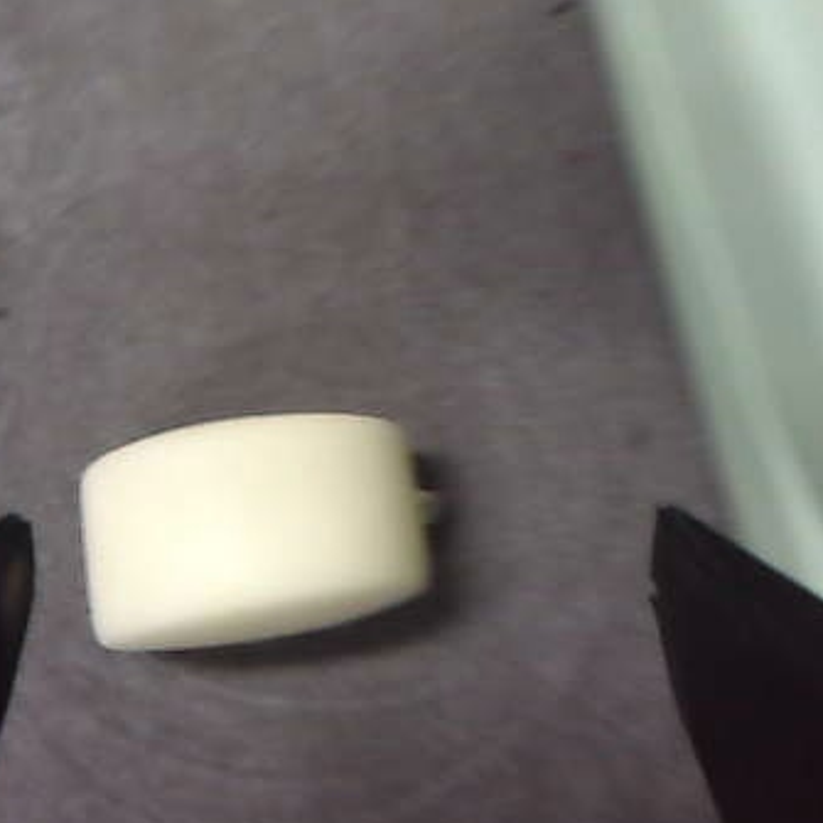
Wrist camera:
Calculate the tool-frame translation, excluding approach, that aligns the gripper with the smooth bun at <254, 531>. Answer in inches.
0.6 inches left / 1.4 inches down
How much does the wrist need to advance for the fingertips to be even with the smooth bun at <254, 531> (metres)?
0.057 metres
